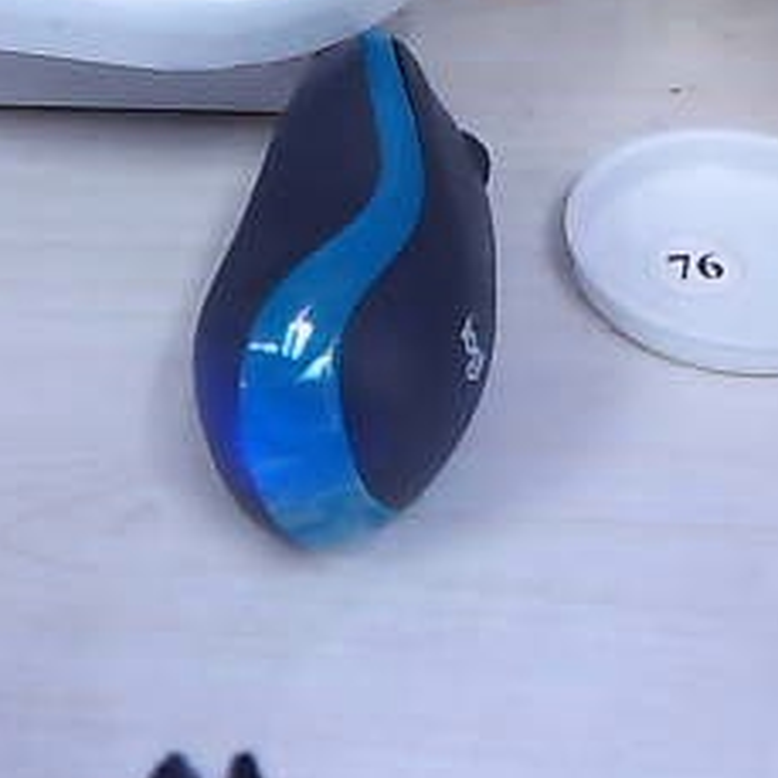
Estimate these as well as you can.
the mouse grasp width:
0.047 m
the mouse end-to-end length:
0.080 m
